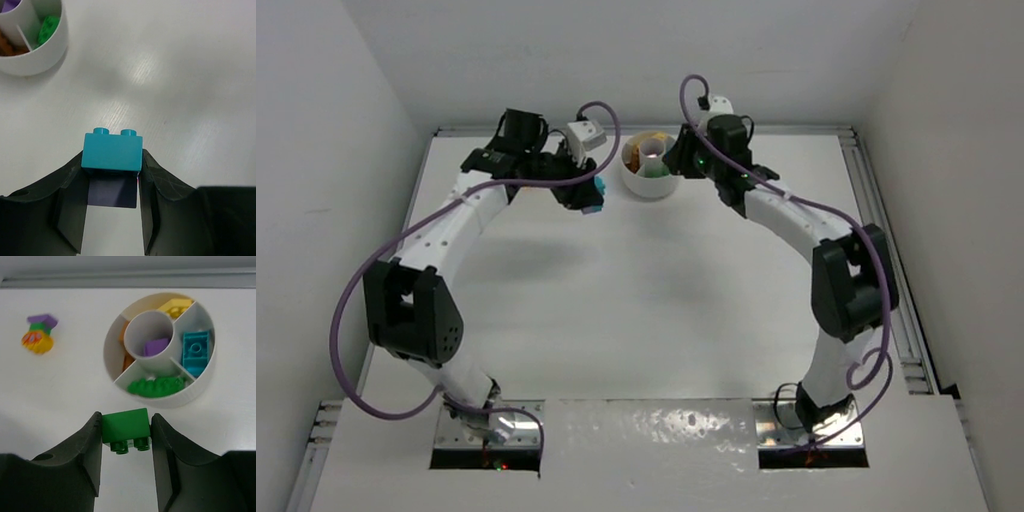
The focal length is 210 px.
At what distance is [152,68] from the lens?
388mm

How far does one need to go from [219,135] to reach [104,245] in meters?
0.284

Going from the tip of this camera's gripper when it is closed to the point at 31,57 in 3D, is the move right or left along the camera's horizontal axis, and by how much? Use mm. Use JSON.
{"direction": "left", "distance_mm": 120}

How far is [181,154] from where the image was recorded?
0.378 meters

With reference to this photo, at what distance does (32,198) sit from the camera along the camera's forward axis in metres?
0.062

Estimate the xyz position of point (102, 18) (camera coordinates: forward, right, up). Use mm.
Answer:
(384, -47, 202)

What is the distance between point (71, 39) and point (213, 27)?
0.279 metres

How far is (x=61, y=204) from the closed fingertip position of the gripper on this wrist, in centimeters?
7.5

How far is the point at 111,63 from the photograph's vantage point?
1.237 ft

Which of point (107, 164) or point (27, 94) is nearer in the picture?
point (107, 164)

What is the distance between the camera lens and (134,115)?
0.372 metres

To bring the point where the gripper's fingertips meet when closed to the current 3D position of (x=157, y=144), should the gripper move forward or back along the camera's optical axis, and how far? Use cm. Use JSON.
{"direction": "forward", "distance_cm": 22.4}

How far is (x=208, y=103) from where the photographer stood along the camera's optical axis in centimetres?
39.7

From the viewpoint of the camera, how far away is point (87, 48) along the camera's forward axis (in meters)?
0.374

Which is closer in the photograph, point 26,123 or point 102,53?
point 26,123

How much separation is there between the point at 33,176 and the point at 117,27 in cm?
30.3

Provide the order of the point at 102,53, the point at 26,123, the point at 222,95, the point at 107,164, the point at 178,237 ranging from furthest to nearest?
the point at 222,95, the point at 102,53, the point at 26,123, the point at 107,164, the point at 178,237

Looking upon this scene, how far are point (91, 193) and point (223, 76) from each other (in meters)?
0.376

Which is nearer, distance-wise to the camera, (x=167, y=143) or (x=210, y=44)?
(x=167, y=143)

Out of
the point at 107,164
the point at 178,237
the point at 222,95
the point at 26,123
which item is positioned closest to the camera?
the point at 178,237

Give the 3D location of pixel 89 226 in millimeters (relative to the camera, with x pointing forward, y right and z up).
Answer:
(339, -63, -164)

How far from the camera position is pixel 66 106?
357 millimetres

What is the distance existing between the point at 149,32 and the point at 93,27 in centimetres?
10.6

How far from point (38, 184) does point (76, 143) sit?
274mm

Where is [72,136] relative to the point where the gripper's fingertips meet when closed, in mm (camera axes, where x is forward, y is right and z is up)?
(203, -84, 4)

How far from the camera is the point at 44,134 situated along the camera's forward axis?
13.61 inches

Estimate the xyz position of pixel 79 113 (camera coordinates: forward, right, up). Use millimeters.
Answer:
(358, -85, 25)
